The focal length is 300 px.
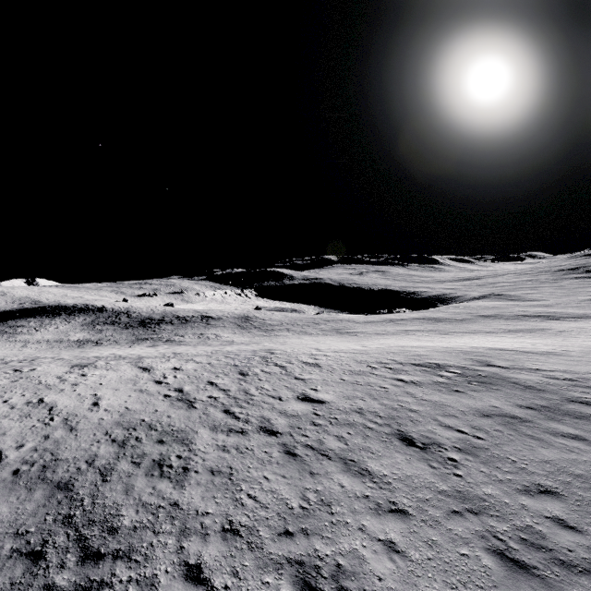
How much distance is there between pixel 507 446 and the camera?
32.0 ft

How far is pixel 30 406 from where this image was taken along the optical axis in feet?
43.5

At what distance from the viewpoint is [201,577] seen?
5.87 metres

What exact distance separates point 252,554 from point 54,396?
13.5m

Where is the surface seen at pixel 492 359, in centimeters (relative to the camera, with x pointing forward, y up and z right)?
(1964, -427, 1310)

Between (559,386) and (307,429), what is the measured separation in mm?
12862

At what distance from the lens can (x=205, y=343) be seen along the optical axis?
4269cm

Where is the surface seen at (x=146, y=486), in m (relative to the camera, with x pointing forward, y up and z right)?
(8.35, -5.39, -4.21)

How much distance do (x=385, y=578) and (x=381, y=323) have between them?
50.4 metres

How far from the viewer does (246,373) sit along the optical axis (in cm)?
1761

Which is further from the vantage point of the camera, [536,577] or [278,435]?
[278,435]

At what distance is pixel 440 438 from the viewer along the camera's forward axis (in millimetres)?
10328

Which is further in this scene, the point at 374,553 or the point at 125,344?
the point at 125,344

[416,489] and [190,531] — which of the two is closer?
[190,531]

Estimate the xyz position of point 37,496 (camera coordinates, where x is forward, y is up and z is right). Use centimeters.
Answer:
(802, -545, -701)

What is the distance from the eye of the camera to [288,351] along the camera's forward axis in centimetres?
2581

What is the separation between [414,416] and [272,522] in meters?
7.16

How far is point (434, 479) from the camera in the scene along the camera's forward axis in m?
8.36

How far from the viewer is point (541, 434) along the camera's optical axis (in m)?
10.4

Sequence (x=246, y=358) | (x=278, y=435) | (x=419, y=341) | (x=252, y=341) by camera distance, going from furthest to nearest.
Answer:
(x=252, y=341) > (x=419, y=341) > (x=246, y=358) > (x=278, y=435)

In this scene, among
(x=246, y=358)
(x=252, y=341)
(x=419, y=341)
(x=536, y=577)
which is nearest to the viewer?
(x=536, y=577)

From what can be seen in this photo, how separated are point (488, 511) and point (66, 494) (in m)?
11.0

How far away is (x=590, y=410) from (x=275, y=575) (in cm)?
1369
